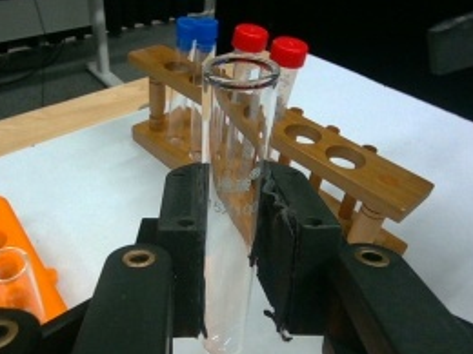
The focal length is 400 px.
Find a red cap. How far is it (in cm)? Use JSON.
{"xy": [290, 48], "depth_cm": 22.5}
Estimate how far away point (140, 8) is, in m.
2.332
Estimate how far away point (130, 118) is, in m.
0.408
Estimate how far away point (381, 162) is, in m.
0.222
